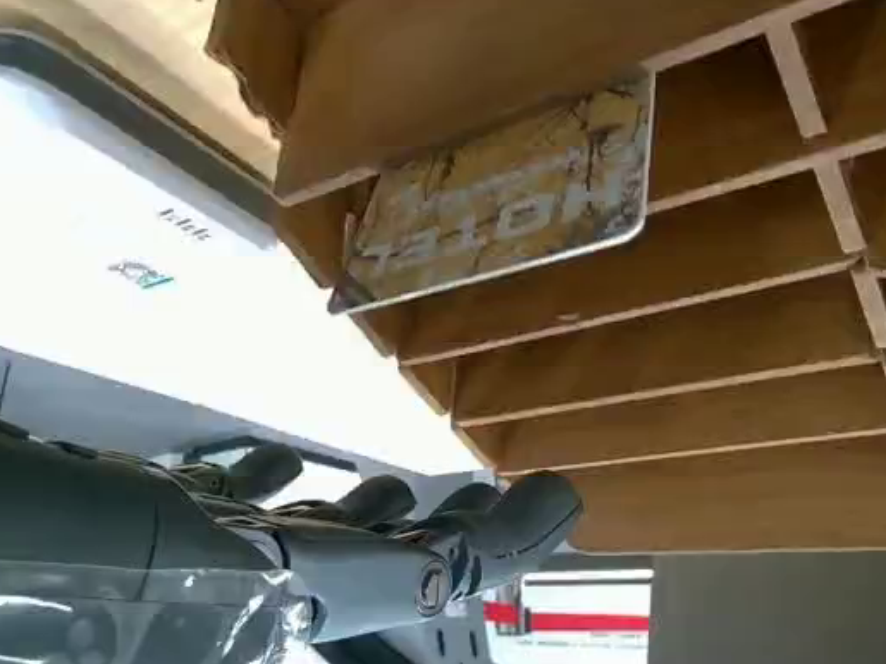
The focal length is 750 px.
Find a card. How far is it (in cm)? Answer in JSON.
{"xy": [501, 196], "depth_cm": 11.8}
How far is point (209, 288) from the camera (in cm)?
33.6
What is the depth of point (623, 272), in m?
0.160
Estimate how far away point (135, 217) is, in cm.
27.4
